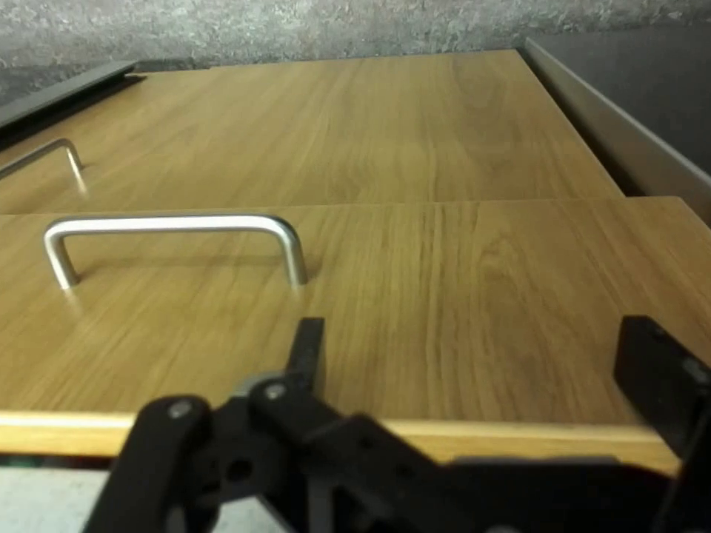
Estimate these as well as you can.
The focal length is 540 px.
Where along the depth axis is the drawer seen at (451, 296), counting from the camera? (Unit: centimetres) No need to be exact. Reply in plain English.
22 cm or so.
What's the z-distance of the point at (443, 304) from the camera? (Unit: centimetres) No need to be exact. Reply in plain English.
Estimated at 21 cm.
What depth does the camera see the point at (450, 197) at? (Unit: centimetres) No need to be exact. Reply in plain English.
Estimated at 36 cm.
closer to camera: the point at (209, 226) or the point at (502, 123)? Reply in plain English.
The point at (209, 226) is the nearer one.
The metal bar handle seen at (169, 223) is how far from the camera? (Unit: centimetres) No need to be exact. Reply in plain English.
22 cm.
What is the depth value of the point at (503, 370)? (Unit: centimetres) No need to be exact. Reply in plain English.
Its depth is about 18 cm.
